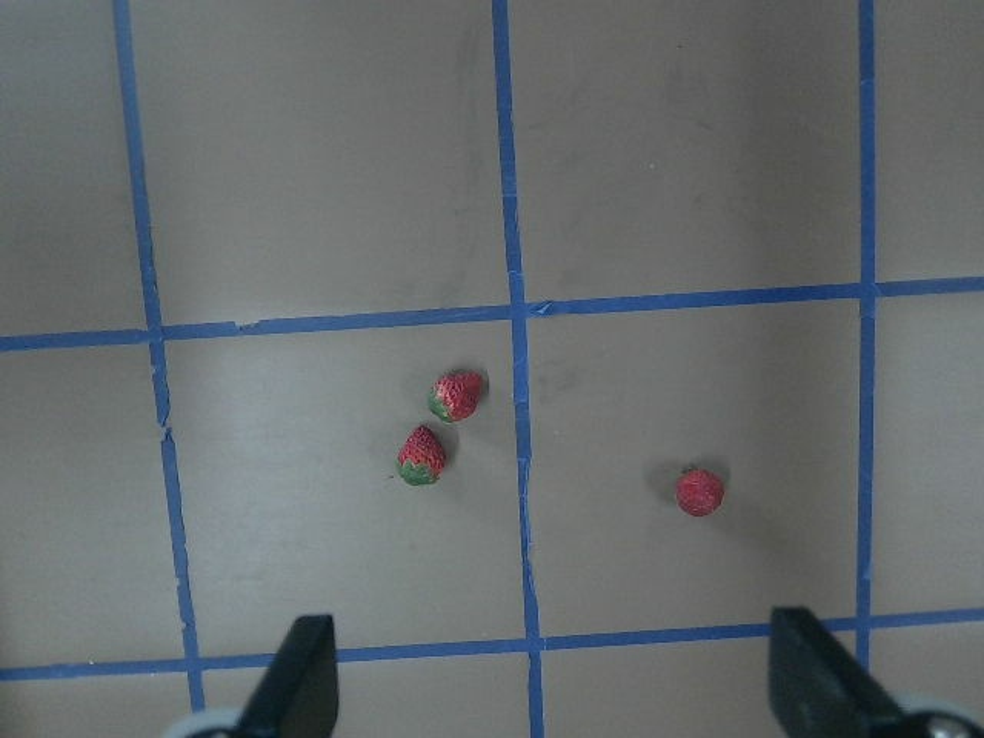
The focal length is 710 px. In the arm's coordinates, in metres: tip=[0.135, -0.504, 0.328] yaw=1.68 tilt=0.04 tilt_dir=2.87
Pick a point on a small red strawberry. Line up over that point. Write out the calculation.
Small red strawberry: pixel (422, 457)
Spot straight below the gripper: (509, 425)
Gap right in the image: about -0.058 m
Gap up in the image: about -0.016 m
Image right, in the arm's axes = (cos(yaw), sin(yaw)) = (cos(1.68), sin(1.68)) = (-0.109, 0.994)
Image up, in the arm's axes = (-sin(yaw), cos(yaw)) = (-0.994, -0.109)
Move = gap right * image right + gap up * image up = -0.058 * (-0.109, 0.994) + (-0.016) * (-0.994, -0.109) = (0.022, -0.056) m
New position = tip + move = (0.135, -0.504) + (0.022, -0.056) = (0.157, -0.560) m
Distance to move = sqrt(0.022^2 + (-0.056)^2) = 0.060 m
Already lined up (within 0.02 m)? 0.060 >= 0.02, so no
